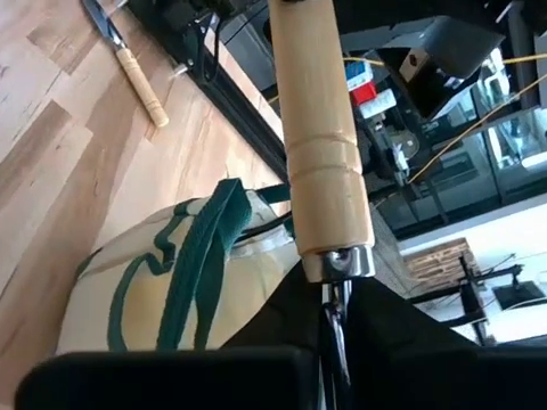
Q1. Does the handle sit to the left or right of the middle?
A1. left

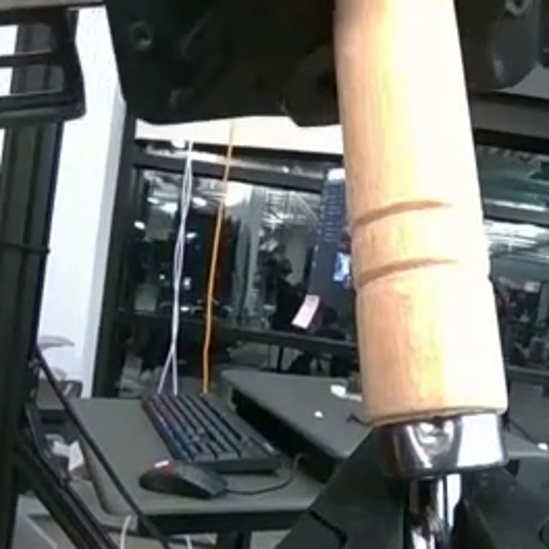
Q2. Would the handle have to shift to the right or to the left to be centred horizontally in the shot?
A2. left

